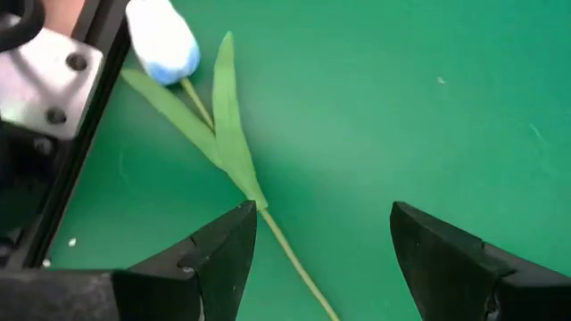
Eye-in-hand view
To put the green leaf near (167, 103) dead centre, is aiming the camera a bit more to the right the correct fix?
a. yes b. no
b
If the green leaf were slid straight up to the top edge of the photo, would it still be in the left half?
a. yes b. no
a
